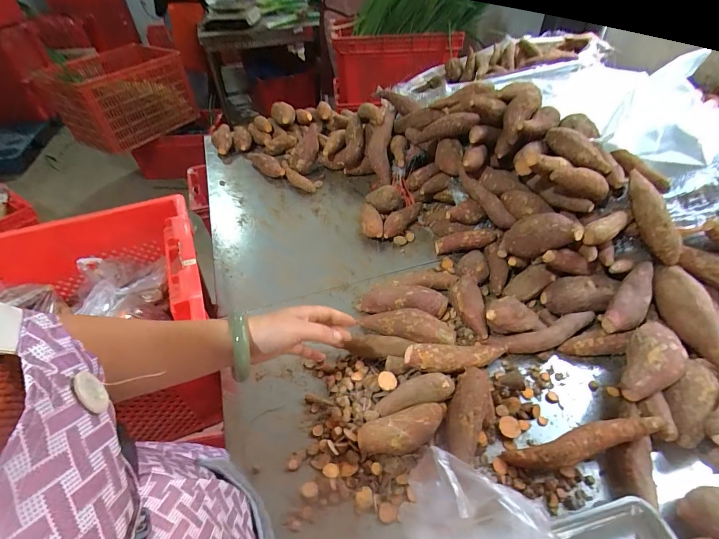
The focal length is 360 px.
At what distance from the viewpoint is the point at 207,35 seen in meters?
2.134

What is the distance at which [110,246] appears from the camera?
2.597 feet

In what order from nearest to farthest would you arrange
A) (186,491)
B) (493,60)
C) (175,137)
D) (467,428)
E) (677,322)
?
(186,491)
(467,428)
(677,322)
(493,60)
(175,137)

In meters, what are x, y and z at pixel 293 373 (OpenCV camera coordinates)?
(-0.106, 0.166, 0.580)

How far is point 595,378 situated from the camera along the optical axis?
568 millimetres

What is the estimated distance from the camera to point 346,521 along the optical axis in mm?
439

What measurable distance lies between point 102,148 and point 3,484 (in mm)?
2289

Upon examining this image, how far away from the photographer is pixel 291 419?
0.528 metres

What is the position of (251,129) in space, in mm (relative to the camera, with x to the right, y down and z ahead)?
(-335, -434, 1124)

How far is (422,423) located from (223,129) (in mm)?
987

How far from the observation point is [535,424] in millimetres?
515

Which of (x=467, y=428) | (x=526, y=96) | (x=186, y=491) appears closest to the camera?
(x=186, y=491)

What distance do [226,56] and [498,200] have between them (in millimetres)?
2307

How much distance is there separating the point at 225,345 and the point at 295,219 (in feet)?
1.722

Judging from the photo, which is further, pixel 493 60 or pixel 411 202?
pixel 493 60

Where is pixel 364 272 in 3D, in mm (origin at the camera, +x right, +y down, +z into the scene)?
(10, 6, 733)

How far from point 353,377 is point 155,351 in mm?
277

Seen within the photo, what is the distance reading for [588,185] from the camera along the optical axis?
23.79 inches

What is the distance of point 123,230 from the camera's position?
77.8cm

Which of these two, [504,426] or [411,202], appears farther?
[411,202]

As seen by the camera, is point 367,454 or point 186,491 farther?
point 367,454

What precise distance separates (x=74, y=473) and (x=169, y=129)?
6.797 ft

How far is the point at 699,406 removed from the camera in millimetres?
481
